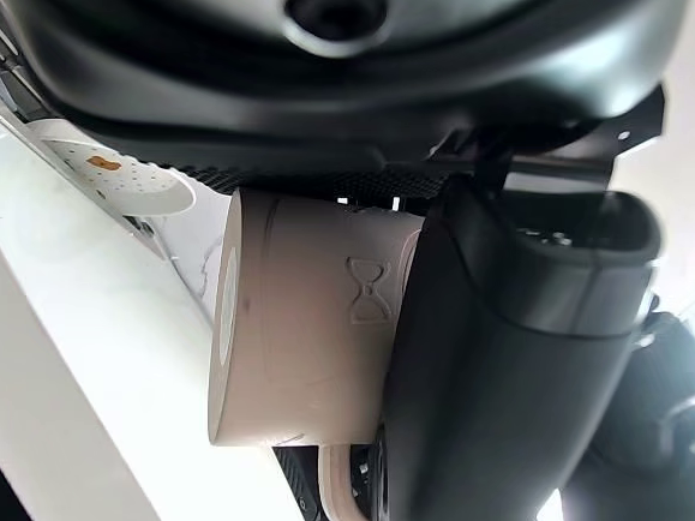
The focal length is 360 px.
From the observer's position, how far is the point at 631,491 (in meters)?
0.068

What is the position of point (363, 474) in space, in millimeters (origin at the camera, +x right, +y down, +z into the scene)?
(4, 54, 90)

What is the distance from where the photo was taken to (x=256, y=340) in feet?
0.260

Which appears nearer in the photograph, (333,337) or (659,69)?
(659,69)

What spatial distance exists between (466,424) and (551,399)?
0.015 meters

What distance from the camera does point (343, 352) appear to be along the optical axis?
84mm

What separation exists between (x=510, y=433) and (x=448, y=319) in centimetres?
2.3

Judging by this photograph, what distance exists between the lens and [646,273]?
0.167 ft

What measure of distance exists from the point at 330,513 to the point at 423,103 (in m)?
0.095

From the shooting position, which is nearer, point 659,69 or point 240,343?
point 659,69

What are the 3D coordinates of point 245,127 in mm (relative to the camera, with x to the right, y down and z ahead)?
(-15, -19, 54)

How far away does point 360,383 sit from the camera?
8.5 centimetres

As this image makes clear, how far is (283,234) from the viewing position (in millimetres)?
84

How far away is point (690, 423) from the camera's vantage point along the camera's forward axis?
0.214 feet

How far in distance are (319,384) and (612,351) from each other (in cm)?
5.7

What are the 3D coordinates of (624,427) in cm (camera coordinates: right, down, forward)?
(5.3, 3.2, 6.9)

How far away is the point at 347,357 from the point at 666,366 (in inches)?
2.49

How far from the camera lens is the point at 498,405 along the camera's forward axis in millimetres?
61

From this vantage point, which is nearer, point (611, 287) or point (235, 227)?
point (611, 287)

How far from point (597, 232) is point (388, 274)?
4.3 centimetres

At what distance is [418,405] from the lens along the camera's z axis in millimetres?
71
